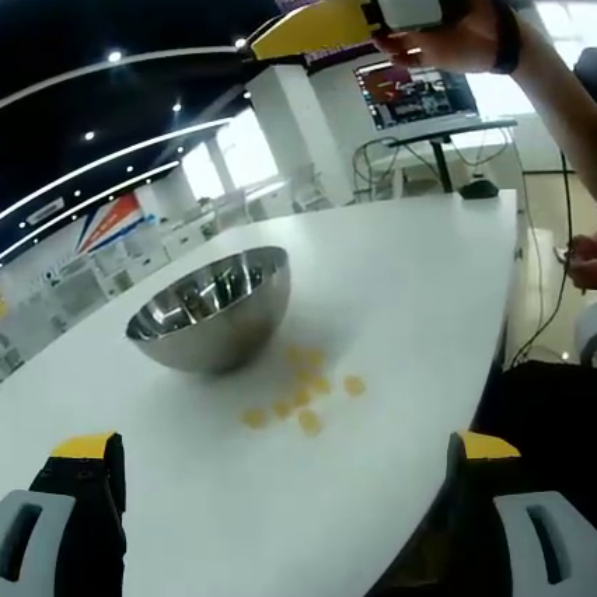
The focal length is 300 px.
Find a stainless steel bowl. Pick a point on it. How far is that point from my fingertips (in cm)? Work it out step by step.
Where the fingertips would meet: pixel (280, 411), depth ≈ 12.4 cm
Stainless steel bowl: pixel (213, 318), depth ≈ 23.5 cm
Ahead = object depth - fingertip depth = 23.5 - 12.4 = 11.1 cm
Right of the fingertips ≈ -5.6 cm
Down from the fingertips ≈ -3.3 cm
Total distance = sqrt(ahead^2 + right^2 + down^2) = sqrt(11.1^2 + (-5.6)^2 + (-3.3)^2) = 12.9 cm
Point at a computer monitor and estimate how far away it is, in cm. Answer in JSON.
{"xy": [404, 97], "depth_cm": 69.9}
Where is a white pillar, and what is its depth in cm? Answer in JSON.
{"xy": [294, 125], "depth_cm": 382.7}
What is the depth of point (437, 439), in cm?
15.7
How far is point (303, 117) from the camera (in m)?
3.814
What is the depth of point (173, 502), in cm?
17.7
